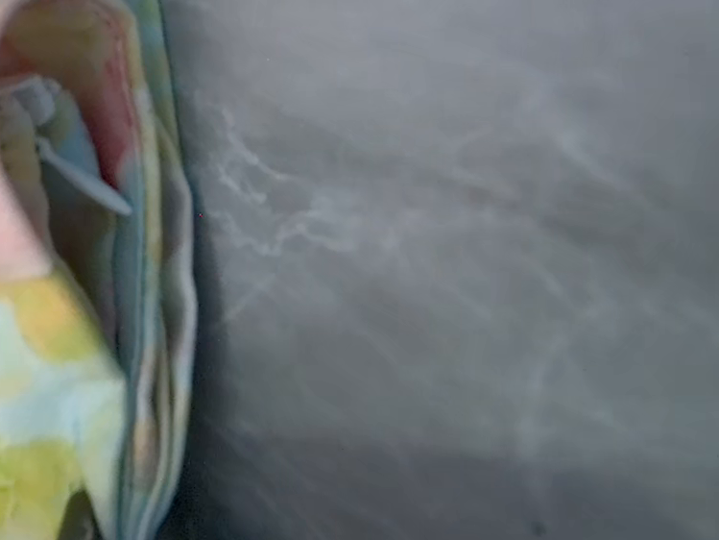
Estimate depth: the point at (71,357). In millimetres, please. Roughly is fine. -> Maybe 79 millimetres.
The point at (127,519) is how far from the point at (346,322)? In millimetres, please. Roughly is fine. -> Best guess: 37 millimetres.
Is the point at (493,249) less than 30 millimetres away from where the picture was taken? Reply YES or NO. -> NO
Tell me the distance between the camera and the point at (127,519). In millimetres, please. Roughly is fine. -> Estimated at 86 millimetres.
Calculate the distance from the point at (493,249) to the point at (71,357). In millimetres, please. Roughly is fine. -> Just about 51 millimetres.
What's the distance to the point at (534,372) from the camera position? In millimetres, please. Roughly is fine. -> Roughly 77 millimetres.
Please report the distance between the lens and the point at (346,322). In millimetres, please. Roughly is fine. -> Close to 86 millimetres.
What distance separates the point at (93,410) from the camera? In millimetres, please. Roughly is fine. -> Looks like 85 millimetres.
